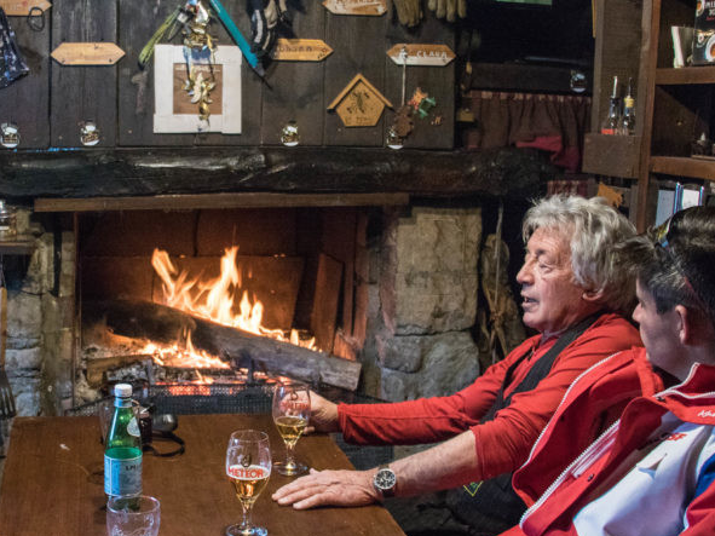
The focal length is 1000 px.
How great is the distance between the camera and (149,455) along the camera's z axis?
9.14 ft

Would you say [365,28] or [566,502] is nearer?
[566,502]

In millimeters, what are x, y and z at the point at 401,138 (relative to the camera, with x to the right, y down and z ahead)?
(214, -647, 5051)

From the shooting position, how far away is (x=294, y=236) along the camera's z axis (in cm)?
598

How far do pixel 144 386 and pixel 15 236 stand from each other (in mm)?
993

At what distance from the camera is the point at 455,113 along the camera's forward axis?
527 centimetres

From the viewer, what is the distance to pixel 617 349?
9.25 ft

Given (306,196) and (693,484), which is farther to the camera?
(306,196)

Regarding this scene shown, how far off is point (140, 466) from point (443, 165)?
299cm

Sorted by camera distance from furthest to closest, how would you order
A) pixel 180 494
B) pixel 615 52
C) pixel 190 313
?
pixel 190 313 → pixel 615 52 → pixel 180 494

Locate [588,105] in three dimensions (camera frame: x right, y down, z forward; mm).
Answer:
(1249, -883, 5609)

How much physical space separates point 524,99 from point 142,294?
239cm

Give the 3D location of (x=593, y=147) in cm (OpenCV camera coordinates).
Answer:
(99, -51, 436)

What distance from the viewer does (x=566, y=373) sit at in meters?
2.80

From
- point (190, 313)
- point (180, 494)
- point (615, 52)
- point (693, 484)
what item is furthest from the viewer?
point (190, 313)

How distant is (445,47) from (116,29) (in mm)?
1631

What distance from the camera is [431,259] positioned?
17.1 feet

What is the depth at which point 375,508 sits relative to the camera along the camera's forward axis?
2.50m

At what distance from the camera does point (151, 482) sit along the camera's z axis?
2579 millimetres

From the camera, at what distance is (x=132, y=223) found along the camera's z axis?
221 inches

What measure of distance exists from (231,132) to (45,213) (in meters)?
0.98

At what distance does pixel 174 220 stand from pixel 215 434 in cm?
285
